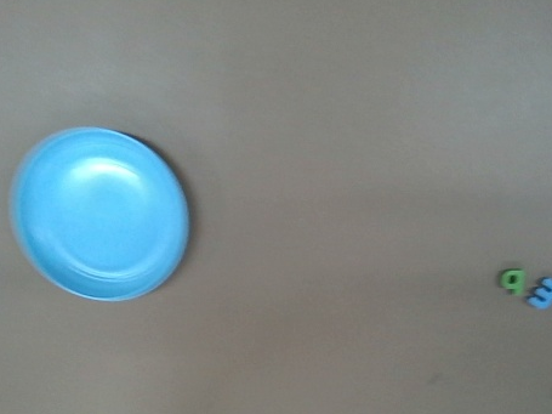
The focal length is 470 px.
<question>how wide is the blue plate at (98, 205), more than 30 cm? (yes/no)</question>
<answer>No</answer>
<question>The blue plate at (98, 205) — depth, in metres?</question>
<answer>The depth is 0.553 m.</answer>
